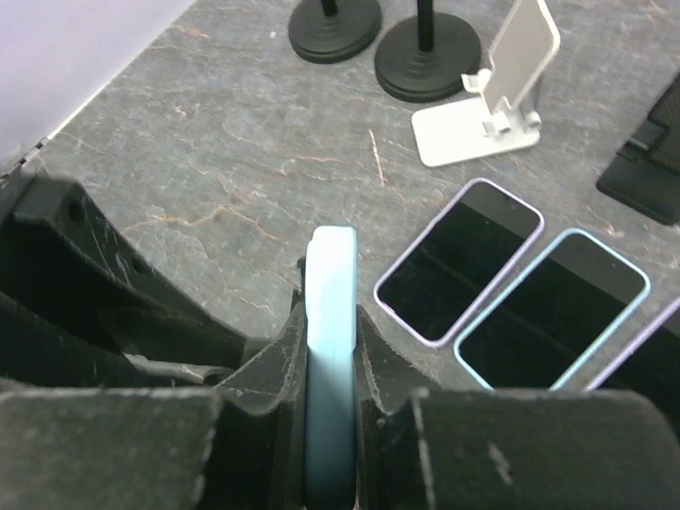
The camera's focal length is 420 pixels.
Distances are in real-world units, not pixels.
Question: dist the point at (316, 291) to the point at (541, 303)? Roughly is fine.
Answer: My estimate is 27 centimetres.

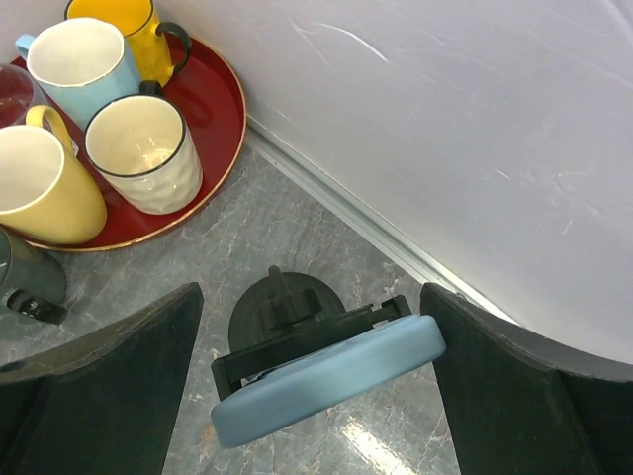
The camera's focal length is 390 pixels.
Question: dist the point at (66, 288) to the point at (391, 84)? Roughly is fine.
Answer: My estimate is 35 centimetres.

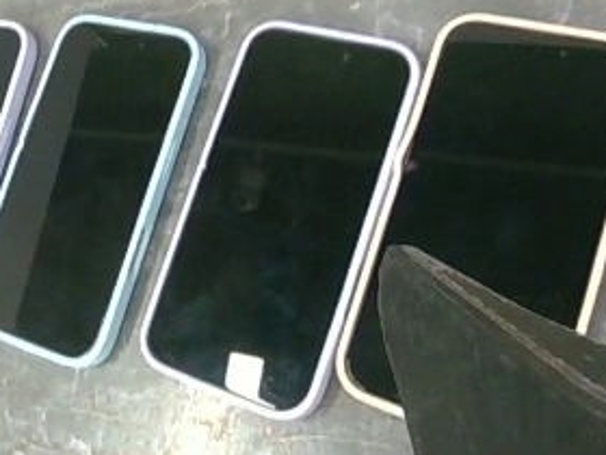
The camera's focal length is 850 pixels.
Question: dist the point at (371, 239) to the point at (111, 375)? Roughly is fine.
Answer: My estimate is 12 centimetres.

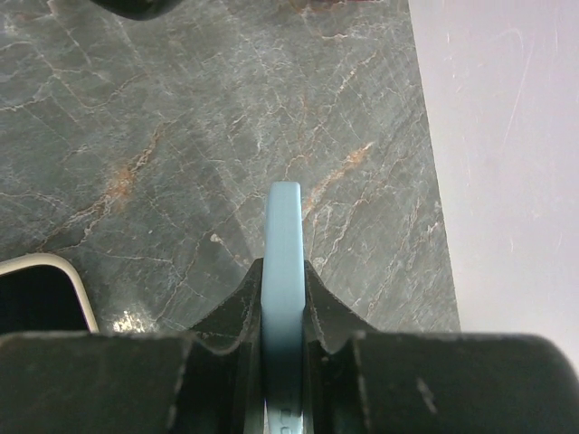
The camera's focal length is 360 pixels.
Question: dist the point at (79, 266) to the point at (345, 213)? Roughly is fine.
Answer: My estimate is 17 centimetres.

